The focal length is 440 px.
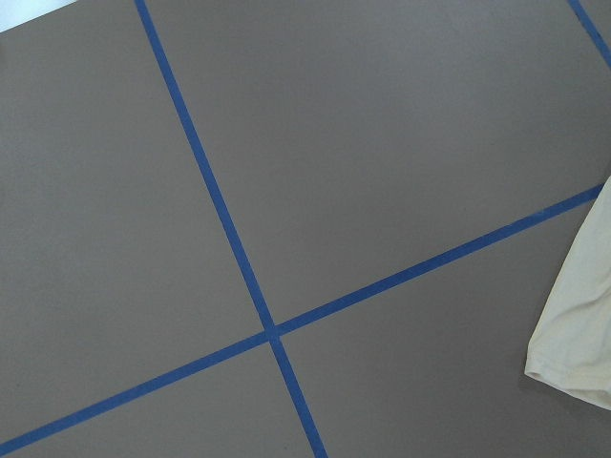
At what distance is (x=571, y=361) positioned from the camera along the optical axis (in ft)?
1.231

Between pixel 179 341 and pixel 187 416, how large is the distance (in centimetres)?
6.4

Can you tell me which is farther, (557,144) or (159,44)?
(159,44)

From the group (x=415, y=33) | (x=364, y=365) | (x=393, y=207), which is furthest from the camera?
(x=415, y=33)

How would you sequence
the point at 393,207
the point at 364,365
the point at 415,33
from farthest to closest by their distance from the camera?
the point at 415,33 > the point at 393,207 > the point at 364,365

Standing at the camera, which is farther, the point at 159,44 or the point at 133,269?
the point at 159,44

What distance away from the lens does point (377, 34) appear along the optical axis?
1.457 ft

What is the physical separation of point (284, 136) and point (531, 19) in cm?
27.2

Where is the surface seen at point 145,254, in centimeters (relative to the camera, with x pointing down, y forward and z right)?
(2.1, 41.2, -14.9)

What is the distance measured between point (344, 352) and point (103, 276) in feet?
0.756

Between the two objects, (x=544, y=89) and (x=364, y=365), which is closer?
(x=364, y=365)

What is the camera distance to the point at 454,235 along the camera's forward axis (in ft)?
1.323

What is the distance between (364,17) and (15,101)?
363 millimetres

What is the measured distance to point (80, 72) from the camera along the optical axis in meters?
0.450

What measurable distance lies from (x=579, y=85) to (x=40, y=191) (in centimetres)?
52.8

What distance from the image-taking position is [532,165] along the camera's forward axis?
16.23 inches

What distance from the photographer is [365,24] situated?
447 mm

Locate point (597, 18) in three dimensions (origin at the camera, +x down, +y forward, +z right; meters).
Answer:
(-0.212, 0.437, 0.289)

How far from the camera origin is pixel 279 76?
44.0 centimetres

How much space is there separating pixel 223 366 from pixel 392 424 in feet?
0.501

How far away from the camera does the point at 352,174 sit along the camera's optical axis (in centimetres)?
41.8

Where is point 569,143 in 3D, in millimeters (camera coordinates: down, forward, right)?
(-82, 414, 246)

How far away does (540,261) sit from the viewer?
0.395 m
